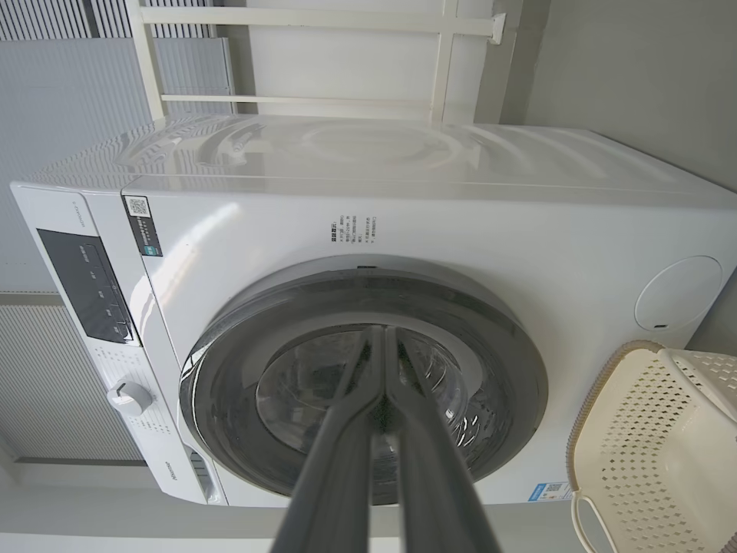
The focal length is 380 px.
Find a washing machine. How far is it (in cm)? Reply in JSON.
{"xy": [249, 235], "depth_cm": 37.1}
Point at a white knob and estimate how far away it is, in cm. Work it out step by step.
Pixel: (130, 398)
Edges: (115, 385), (143, 411)
Apparent span = sqrt((143 - 115)^2 + (411 - 385)^2) = 38 px
Physical span ≈ 5.0 cm
Distance from the camera = focal length * physical span / apparent span = 380 * 5.0 / 38 = 50.0 cm
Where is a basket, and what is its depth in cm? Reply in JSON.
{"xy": [713, 467], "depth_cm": 46.7}
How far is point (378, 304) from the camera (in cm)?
36.7
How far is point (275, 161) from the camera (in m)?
0.420
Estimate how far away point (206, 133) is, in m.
0.522
